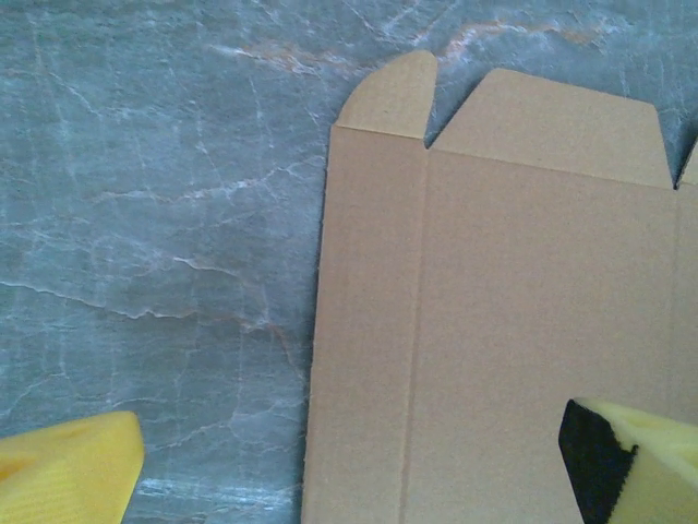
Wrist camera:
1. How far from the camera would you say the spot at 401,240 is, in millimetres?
About 180mm
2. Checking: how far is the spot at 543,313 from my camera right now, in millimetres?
About 201mm
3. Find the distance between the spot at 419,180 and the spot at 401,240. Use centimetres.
About 2.6cm
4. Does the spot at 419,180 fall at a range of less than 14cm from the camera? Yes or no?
No
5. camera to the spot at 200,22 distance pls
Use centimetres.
About 15.4cm
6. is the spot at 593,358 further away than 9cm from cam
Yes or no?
Yes
